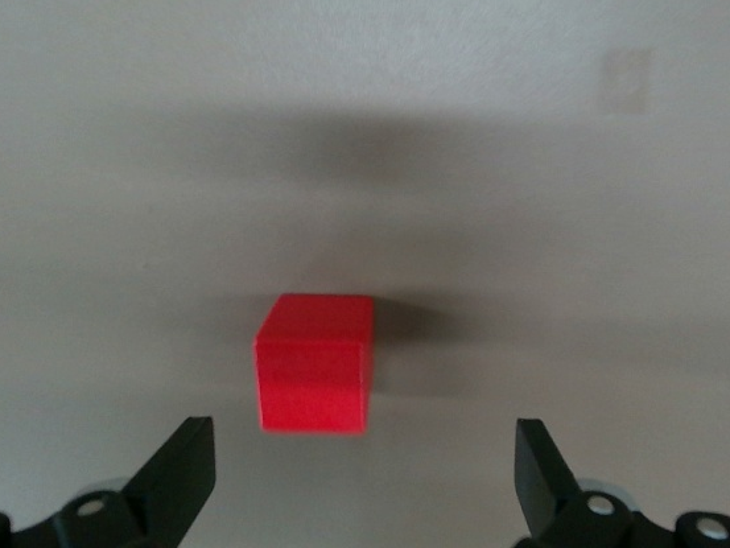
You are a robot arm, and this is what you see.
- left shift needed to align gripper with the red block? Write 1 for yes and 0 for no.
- 1
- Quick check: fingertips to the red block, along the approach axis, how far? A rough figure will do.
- approx. 7 centimetres
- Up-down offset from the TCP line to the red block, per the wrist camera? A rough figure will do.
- up by 1 centimetre
